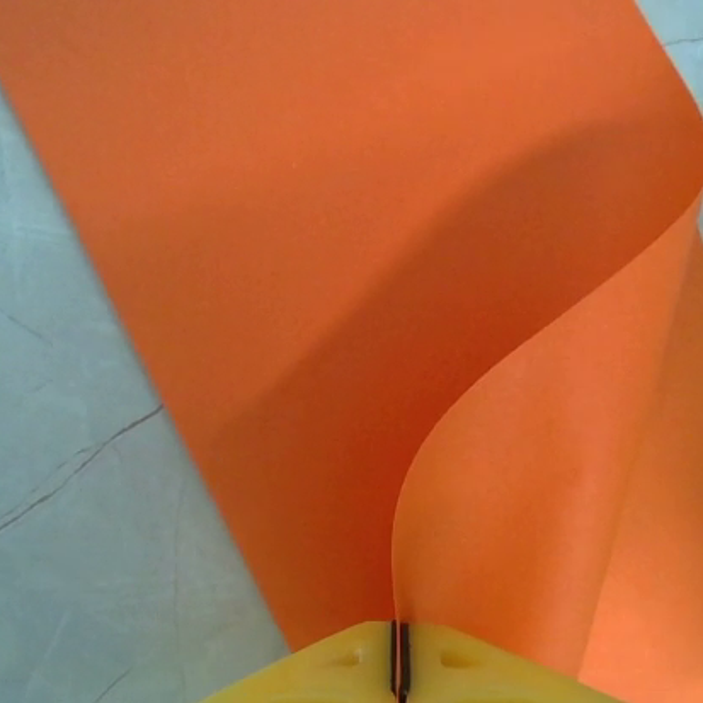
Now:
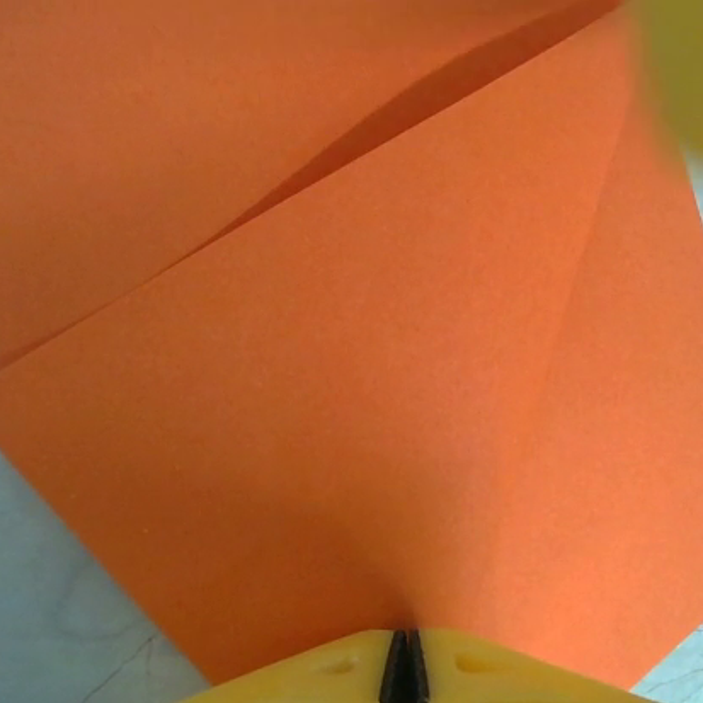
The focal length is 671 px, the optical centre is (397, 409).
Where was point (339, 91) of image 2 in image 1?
[490, 303]
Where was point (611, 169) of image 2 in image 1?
[694, 350]
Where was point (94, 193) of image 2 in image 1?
[321, 378]
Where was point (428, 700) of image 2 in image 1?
on the gripper
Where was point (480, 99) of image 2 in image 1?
[592, 304]
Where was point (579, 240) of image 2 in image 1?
[667, 406]
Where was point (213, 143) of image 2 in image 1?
[401, 343]
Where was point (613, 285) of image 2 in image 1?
[694, 441]
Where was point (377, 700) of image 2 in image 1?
on the gripper
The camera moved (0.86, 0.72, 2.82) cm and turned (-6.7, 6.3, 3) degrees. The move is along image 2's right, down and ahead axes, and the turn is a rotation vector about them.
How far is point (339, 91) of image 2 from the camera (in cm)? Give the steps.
In image 1: (490, 303)
Lens distortion: small
With the camera's turn undone = (490, 303) rotated by (6.7, -6.3, -3) degrees = (409, 219)
Disparity in y = 219 - 91 = 128 px
Pixels from centre = 219 - 409 = -190 px
Depth = (focal length * move down - pixels from centre * move ahead) / disparity = (671 * 0.72 - (-190) * 2.82) / 128 = (483.12 - (-535.8)) / 128 = 1018.92 / 128 = 8.0 cm
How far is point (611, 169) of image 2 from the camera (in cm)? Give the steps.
In image 1: (694, 350)
Lens distortion: small
With the camera's turn undone = (694, 350) rotated by (6.7, -6.3, -3) degrees = (609, 260)
Disparity in y = 260 - 169 = 91 px
Pixels from centre = 260 - 409 = -149 px
Depth = (focal length * move down - pixels from centre * move ahead) / disparity = (671 * 0.72 - (-149) * 2.82) / 91 = (483.12 - (-420.18)) / 91 = 903.3 / 91 = 9.9 cm
